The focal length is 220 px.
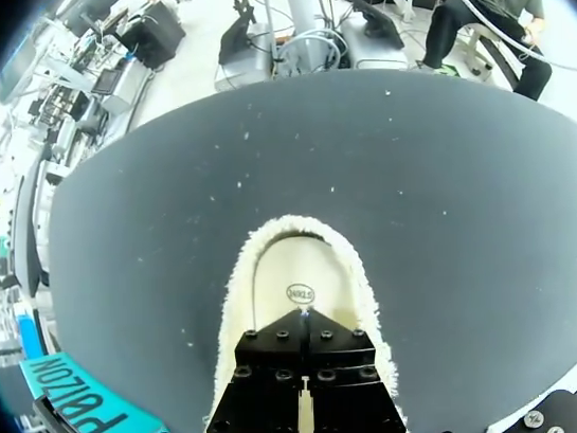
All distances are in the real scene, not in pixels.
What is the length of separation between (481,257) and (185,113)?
0.303 m

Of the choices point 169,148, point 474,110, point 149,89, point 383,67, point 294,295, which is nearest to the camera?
point 294,295

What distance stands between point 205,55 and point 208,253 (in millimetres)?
1742

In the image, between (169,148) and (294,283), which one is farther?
(169,148)

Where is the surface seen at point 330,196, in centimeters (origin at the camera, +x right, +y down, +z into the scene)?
(2.9, -1.4, 15.5)

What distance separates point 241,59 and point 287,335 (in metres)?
0.984

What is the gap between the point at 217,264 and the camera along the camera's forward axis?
0.544ft

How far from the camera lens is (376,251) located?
142 mm

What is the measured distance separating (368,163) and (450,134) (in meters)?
0.081

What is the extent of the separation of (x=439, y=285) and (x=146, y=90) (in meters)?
2.106

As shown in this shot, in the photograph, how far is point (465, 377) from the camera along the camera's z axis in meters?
0.104

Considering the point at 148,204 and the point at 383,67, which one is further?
the point at 383,67

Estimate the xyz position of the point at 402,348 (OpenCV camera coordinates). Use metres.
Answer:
(0.081, 0.094, 0.125)

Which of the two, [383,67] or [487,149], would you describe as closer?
[487,149]

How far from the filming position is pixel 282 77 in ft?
0.604

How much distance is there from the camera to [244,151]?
6.95 inches

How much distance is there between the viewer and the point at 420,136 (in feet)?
0.481

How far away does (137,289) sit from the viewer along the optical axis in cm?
18.4

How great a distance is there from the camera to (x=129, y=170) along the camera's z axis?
0.213 m

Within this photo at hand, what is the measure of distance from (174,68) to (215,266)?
191.2 centimetres

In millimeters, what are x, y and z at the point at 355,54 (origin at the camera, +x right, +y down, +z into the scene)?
(244, -640, 678)

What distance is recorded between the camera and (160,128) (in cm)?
21.1

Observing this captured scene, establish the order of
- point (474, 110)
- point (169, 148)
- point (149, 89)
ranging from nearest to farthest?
point (474, 110) → point (169, 148) → point (149, 89)
